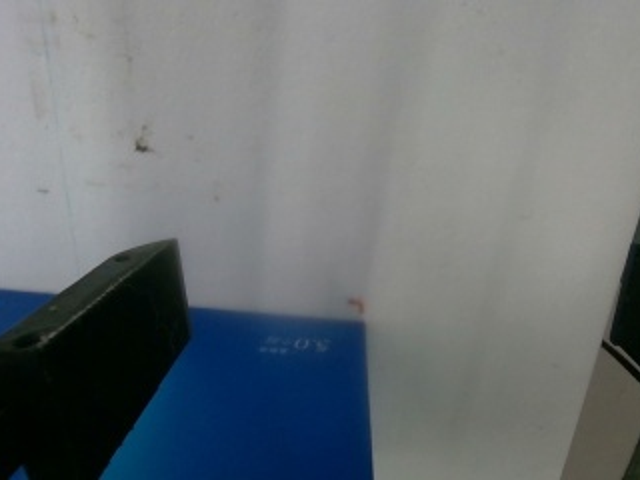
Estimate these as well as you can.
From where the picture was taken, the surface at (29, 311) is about 0.230 meters away.
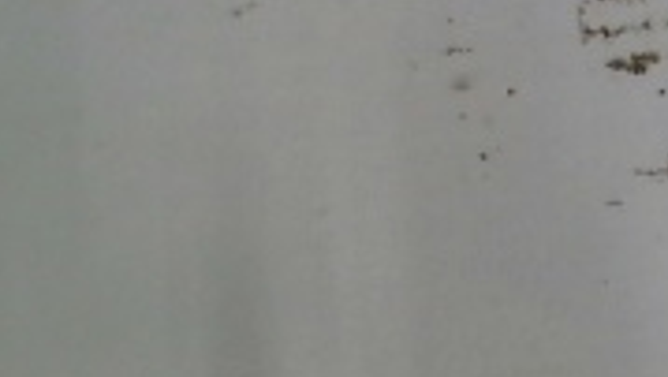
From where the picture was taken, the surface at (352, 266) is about 0.227 meters away.
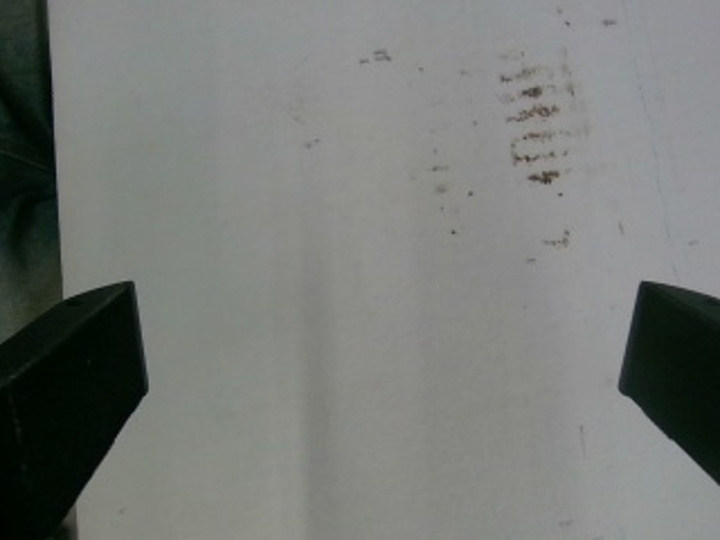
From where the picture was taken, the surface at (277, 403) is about 0.221 meters away.
